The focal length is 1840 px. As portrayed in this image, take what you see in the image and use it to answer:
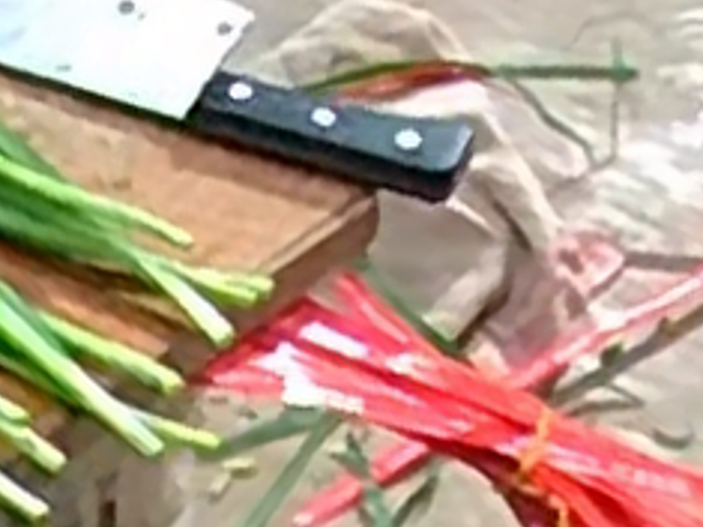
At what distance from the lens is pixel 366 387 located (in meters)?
0.62

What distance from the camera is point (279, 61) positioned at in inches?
43.14

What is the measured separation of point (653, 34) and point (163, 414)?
2.515 ft

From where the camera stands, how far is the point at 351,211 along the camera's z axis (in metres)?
0.64

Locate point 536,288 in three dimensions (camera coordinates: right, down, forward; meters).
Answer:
(0.100, 0.014, 1.027)

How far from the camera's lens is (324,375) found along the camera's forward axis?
2.050ft

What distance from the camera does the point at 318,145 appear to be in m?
0.65

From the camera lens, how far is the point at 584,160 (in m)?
1.12

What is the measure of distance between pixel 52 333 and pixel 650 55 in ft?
2.41

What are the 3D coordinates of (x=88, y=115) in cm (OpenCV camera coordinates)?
(-9.6, -5.4, 66.9)

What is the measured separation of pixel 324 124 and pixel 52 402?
15.2cm

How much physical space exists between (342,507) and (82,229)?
371 mm

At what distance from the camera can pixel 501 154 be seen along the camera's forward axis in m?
1.02

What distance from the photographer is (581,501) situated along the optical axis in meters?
0.62

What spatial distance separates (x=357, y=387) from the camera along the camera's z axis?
2.027 feet

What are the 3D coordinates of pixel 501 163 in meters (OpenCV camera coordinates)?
(0.081, -0.055, 1.022)
